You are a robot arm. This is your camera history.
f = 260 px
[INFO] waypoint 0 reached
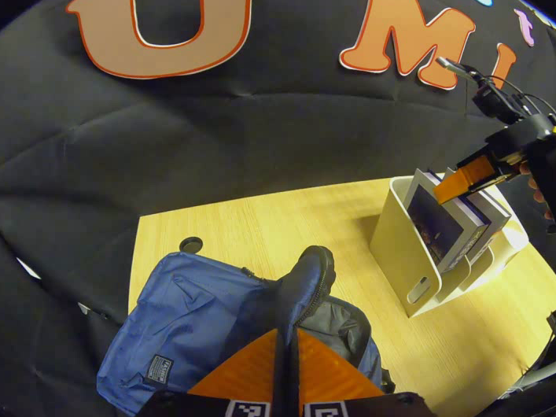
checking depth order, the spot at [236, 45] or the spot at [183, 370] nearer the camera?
spot at [183, 370]
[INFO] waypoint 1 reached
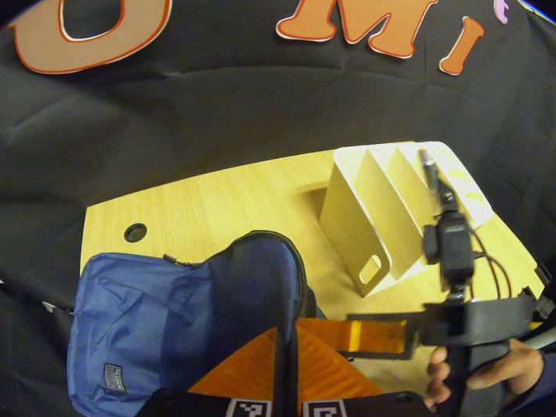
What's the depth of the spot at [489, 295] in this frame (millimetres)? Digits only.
433
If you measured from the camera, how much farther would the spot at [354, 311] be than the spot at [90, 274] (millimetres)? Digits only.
121
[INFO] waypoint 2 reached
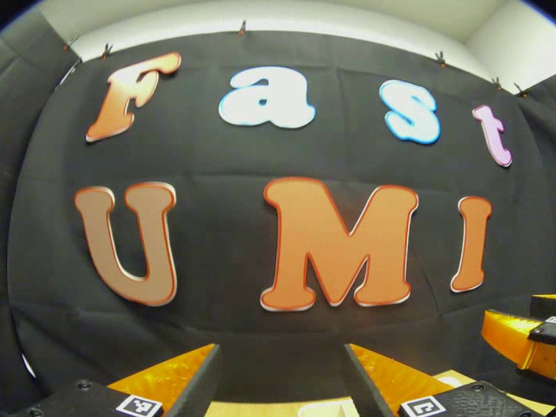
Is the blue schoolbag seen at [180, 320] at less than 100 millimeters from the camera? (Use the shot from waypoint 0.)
no
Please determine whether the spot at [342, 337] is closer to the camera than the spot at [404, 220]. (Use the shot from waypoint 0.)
yes
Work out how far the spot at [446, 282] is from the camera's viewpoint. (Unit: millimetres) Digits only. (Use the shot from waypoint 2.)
554
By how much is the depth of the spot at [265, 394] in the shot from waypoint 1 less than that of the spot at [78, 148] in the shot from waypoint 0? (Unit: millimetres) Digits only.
307
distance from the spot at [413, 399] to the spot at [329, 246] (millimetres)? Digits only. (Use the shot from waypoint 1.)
474
